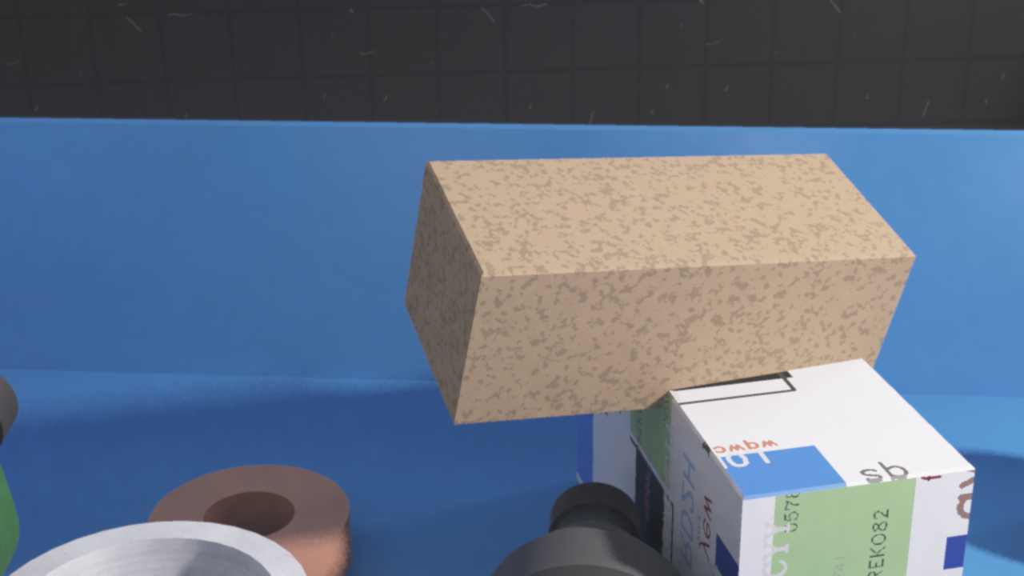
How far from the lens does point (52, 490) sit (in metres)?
0.582

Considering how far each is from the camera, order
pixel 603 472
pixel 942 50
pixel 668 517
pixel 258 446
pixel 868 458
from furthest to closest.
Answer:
pixel 942 50 → pixel 258 446 → pixel 603 472 → pixel 668 517 → pixel 868 458

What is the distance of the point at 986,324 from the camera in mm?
630

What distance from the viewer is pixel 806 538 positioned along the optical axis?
1.334 feet

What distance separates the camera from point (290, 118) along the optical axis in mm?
1025

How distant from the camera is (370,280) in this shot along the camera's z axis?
0.648 meters

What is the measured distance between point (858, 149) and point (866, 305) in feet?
0.532

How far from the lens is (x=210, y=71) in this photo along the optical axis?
100.9 centimetres

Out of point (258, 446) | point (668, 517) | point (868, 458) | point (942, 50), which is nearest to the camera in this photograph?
point (868, 458)

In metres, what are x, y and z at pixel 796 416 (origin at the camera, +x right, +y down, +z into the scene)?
(0.083, 0.038, 0.438)

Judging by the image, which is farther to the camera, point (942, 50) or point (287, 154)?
point (942, 50)

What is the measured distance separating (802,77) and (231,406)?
1.782ft

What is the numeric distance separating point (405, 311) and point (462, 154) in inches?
3.04

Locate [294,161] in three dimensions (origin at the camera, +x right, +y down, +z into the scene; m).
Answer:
(-0.091, -0.053, 0.629)

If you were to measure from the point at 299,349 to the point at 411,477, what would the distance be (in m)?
0.105

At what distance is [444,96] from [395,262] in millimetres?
401

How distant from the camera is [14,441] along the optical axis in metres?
0.619

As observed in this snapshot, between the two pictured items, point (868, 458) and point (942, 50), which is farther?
point (942, 50)

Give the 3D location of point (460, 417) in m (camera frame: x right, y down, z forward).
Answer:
(-0.015, 0.038, 0.435)

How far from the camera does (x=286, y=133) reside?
0.625m

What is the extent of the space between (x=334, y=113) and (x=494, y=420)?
61.8 cm

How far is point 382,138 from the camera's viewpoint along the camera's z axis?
2.040ft
